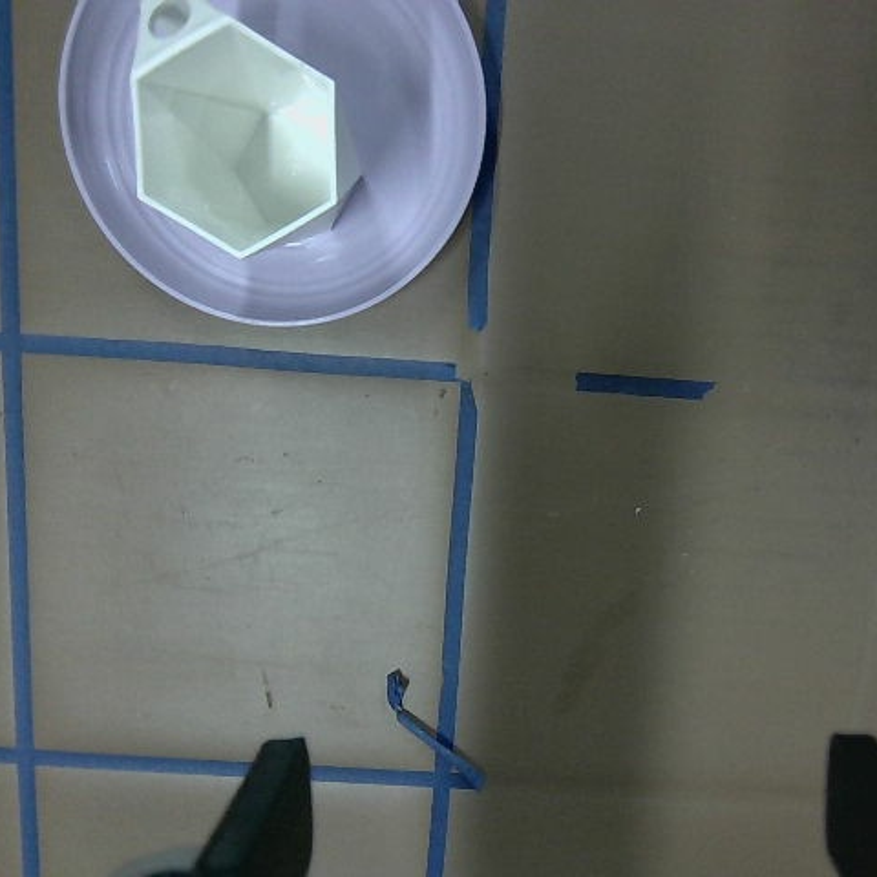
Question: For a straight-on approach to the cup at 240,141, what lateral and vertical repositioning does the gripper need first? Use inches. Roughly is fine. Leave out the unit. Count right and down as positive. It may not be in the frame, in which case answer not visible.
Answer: -6, -7

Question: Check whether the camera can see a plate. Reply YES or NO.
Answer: YES

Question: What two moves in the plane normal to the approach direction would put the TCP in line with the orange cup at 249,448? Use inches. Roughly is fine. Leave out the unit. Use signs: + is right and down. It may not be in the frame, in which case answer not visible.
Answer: not visible

